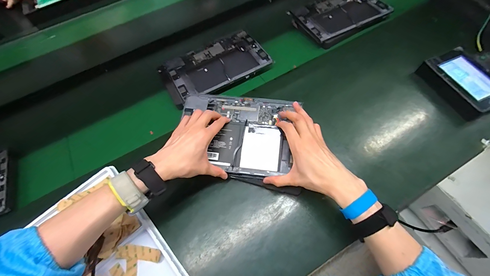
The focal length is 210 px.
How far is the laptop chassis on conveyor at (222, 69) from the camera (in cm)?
57.0
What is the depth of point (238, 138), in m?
0.431
